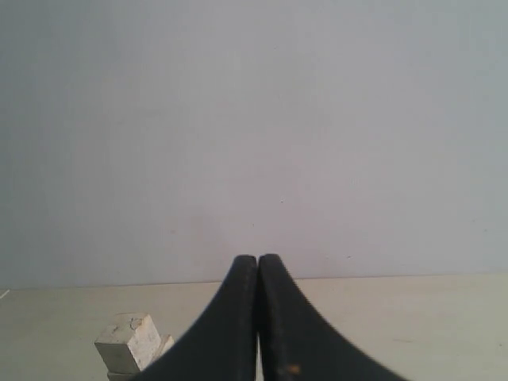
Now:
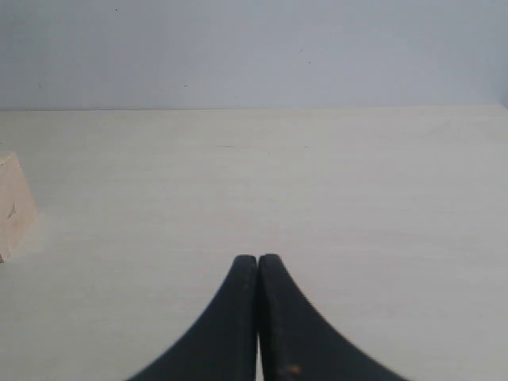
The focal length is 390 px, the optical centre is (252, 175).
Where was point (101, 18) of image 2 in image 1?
[274, 213]
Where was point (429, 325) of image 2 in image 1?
out of view
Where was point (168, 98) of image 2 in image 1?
[336, 269]
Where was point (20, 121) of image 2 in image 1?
hidden
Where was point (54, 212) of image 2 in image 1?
out of view
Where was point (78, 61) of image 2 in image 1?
[255, 245]
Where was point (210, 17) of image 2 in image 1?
[372, 202]
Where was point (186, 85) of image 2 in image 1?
[352, 258]
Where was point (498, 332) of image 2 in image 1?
out of view
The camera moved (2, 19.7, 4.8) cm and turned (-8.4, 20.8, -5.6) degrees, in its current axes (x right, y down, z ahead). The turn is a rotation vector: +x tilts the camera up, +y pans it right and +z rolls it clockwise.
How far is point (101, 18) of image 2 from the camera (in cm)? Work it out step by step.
Same point in image 1: (274, 213)
Lens distortion: small
Without the rotation = (274, 213) rotated by (8.4, -20.8, 5.6) degrees = (127, 150)
Parallax in y = 150 - 18 = 132 px
Pixels from centre = 150 - 175 = -25 px
Depth = (focal length · move down - pixels from centre · move ahead) / parallax = (390 · 19.7 - (-25) · 4.8) / 132 = (7683 - (-120)) / 132 = 7803 / 132 = 59.1 cm
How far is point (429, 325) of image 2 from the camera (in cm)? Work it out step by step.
Same point in image 1: out of view, so can't triangulate
Estimated depth ≈ 31.3 cm
